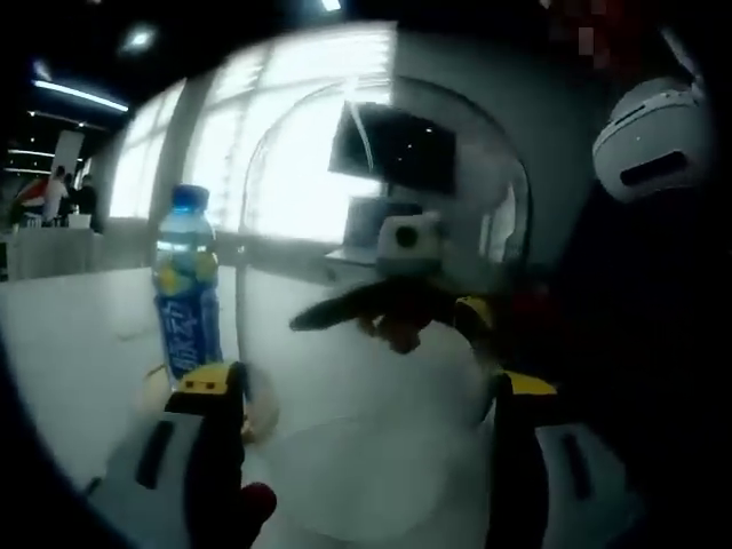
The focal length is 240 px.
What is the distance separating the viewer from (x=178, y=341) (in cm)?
15.5

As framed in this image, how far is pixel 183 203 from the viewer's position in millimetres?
156

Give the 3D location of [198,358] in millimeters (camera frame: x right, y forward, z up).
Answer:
(-159, 168, -86)

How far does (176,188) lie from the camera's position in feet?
0.503

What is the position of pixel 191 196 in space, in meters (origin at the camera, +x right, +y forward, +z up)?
(-0.156, 0.161, 0.060)

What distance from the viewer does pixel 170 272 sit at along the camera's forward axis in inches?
5.78

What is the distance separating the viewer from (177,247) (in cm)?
15.0

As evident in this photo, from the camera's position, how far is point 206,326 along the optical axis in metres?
0.174

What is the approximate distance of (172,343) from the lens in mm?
152

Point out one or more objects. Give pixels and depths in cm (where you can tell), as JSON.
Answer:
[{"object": "white table", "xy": [69, 343]}, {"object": "dark monitor", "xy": [395, 149]}, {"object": "clear glass dome cover", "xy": [378, 458]}, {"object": "Mizone bottle", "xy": [187, 286], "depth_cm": 15.7}]

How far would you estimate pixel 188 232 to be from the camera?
0.513 ft
